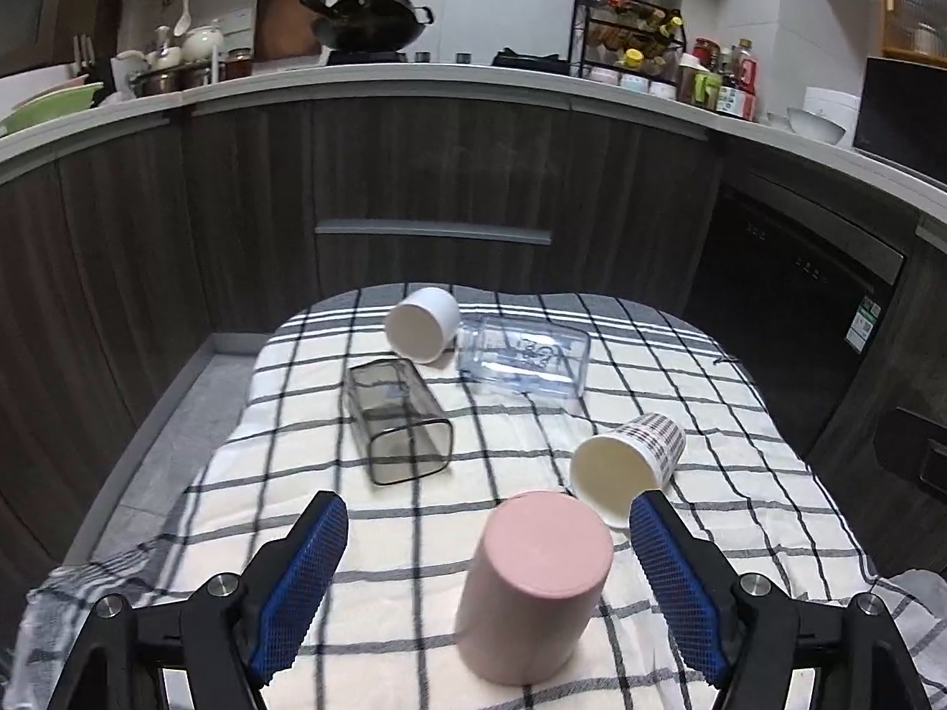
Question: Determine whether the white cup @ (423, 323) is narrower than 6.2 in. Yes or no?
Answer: Yes

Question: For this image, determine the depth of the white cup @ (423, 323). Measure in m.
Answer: 0.436 m or so.

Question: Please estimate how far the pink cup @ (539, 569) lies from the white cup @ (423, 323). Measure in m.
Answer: ~0.312 m

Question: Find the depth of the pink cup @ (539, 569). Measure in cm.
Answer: 16.8 cm, roughly.

